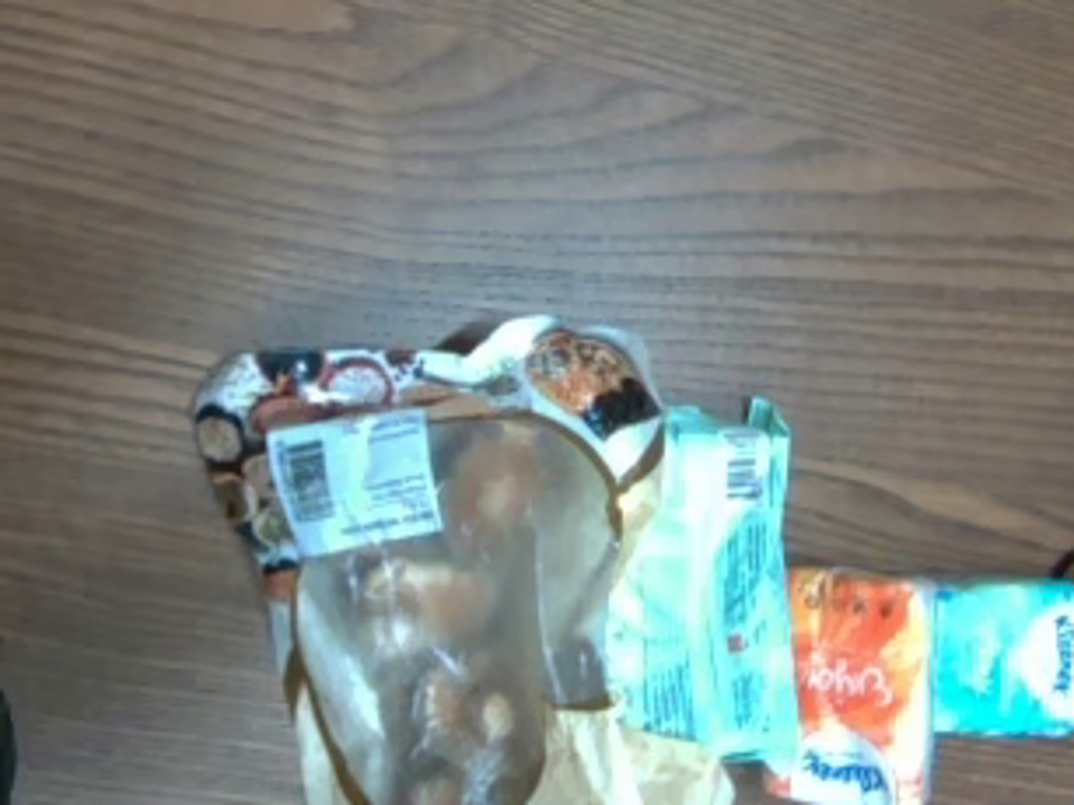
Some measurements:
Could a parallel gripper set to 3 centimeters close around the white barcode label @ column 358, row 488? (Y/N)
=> N
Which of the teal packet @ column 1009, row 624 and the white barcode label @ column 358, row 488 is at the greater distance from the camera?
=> the teal packet
